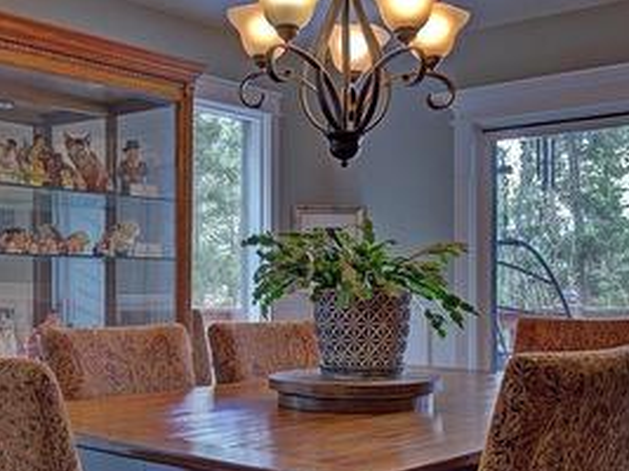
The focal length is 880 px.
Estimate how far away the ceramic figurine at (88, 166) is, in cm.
339.3
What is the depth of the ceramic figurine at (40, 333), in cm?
317.6
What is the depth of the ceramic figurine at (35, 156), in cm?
323.6
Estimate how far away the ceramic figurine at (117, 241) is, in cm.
347.1
